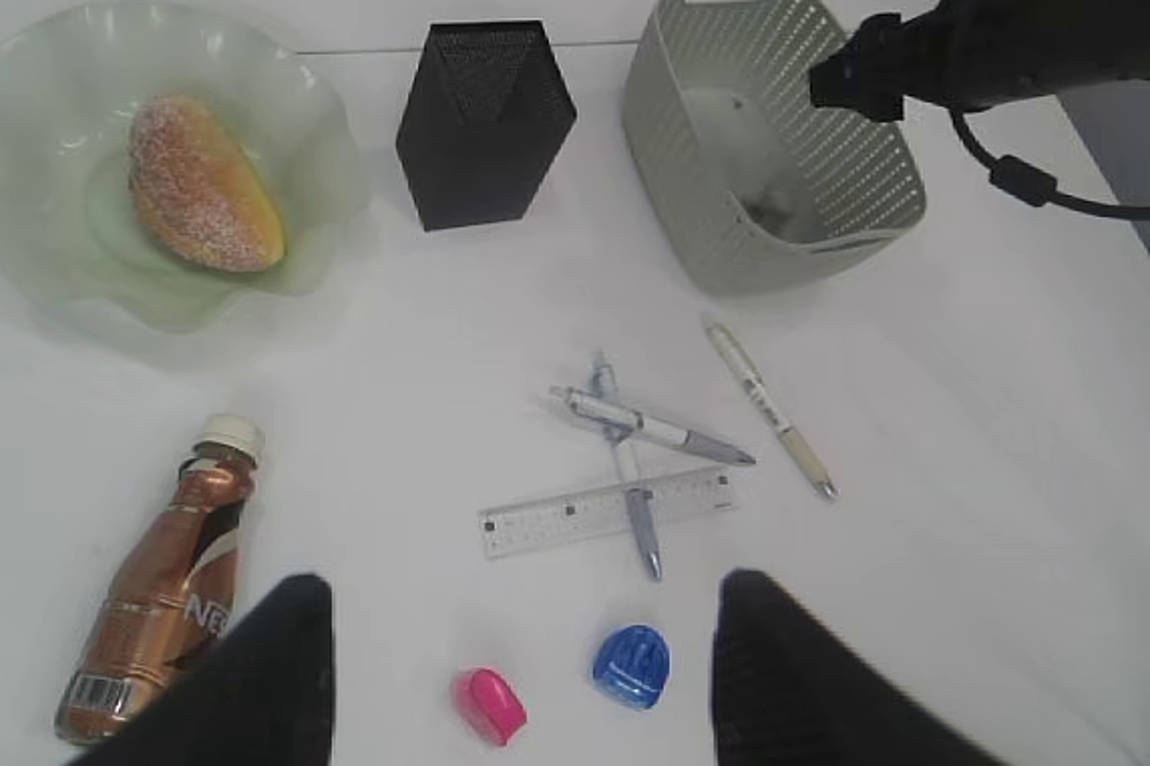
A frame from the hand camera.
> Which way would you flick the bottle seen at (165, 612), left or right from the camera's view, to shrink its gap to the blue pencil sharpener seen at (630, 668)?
right
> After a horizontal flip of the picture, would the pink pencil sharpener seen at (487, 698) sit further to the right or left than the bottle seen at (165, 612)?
left
